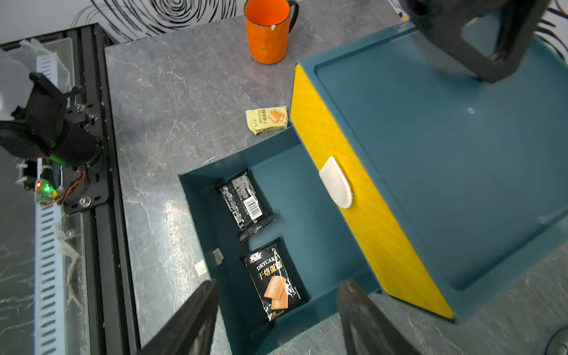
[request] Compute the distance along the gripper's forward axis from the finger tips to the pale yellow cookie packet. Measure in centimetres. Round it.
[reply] 32cm.
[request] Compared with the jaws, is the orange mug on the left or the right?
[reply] Left.
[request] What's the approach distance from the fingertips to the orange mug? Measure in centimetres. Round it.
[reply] 38cm.
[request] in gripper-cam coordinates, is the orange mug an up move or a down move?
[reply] Up.
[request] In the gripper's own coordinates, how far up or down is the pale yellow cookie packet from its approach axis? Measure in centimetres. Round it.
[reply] Up by 1cm.
